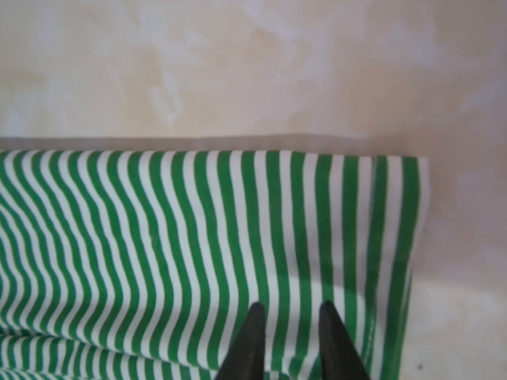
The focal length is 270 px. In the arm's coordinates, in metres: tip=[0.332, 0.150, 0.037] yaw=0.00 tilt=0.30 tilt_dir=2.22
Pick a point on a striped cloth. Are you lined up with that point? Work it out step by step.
Striped cloth: pixel (95, 265)
Where the gripper would land: (294, 283)
Offset right in the image ≈ -0.098 m
Offset up in the image ≈ -0.004 m
Image right, in the arm's axes = (cos(yaw), sin(yaw)) = (cos(0.00), sin(0.00)) = (1.000, 0.000)
Image up, in the arm's axes = (-sin(yaw), cos(yaw)) = (0.000, 1.000)
Move = offset right × image right + offset up × image up = -0.098 × (1.000, 0.000) + (-0.004) × (0.000, 1.000) = (-0.098, -0.004) m
New position = tip + move = (0.332, 0.150) + (-0.098, -0.004) = (0.234, 0.146) m
Distance to move = √((-0.098)² + (-0.004)²) = 0.098 m
Lined up (within 0.02 m)? 0.098 ≥ 0.02, so no
